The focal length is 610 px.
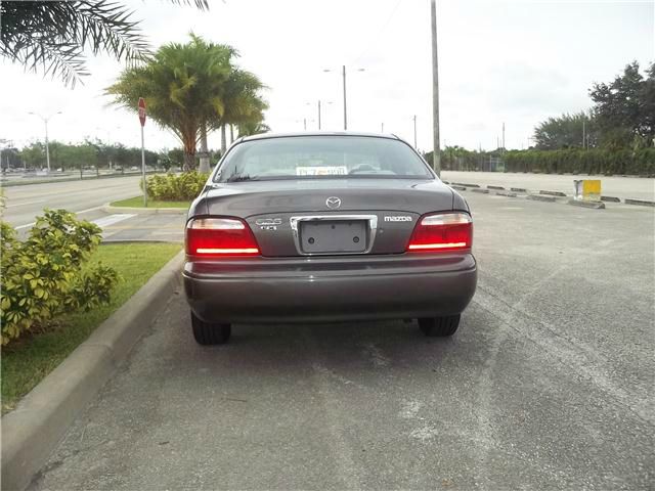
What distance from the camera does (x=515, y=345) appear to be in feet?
13.8

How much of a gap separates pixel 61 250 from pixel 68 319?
832 mm

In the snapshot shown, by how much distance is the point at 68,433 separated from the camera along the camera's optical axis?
294 centimetres

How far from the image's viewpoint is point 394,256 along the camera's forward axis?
354 centimetres

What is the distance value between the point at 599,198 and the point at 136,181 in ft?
109

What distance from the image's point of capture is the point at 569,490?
2381 mm

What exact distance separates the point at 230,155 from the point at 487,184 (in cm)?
2713

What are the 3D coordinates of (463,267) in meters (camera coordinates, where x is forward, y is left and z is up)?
(3.60, -0.80, -0.13)

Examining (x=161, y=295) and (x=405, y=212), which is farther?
(x=161, y=295)

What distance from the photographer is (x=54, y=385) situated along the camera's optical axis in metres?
3.09

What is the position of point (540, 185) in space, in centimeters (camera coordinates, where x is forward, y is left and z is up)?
(2808, -986, 277)

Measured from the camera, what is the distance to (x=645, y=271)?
6.88 m

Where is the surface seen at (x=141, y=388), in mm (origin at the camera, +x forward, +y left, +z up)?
(3500, 1069, -822)

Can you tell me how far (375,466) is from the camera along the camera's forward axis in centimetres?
258

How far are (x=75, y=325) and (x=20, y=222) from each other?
1010cm

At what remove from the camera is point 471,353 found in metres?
4.06

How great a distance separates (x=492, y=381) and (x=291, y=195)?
63.0 inches

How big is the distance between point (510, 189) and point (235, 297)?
22.1 meters

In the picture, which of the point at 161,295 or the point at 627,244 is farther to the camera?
the point at 627,244

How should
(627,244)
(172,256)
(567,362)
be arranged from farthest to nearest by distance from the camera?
1. (627,244)
2. (172,256)
3. (567,362)

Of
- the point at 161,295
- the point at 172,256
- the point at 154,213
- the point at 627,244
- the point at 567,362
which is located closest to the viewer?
the point at 567,362

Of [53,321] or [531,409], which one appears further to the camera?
[53,321]

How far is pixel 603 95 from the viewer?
56.3 m
